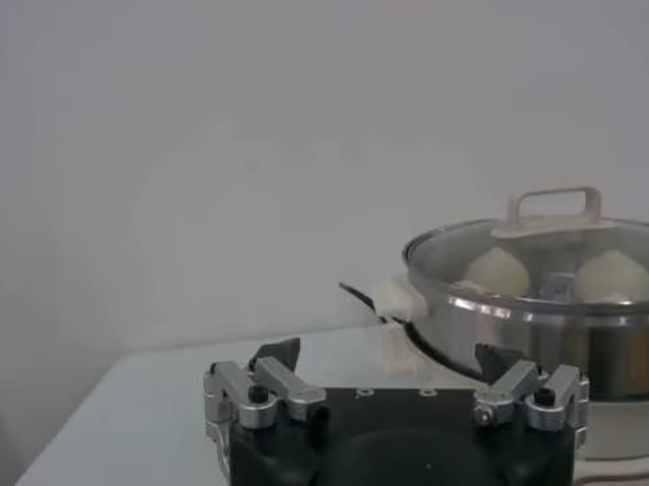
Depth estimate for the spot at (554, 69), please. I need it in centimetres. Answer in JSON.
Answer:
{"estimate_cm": 67.3}
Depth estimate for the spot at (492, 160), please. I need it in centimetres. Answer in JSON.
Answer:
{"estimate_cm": 71.3}
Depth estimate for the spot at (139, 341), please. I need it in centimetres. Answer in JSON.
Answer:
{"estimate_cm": 75.8}
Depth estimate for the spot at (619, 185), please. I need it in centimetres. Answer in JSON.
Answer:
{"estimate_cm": 73.9}
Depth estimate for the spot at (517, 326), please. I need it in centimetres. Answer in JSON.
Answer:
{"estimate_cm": 30.9}
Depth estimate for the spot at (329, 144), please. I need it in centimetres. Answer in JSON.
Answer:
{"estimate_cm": 69.6}
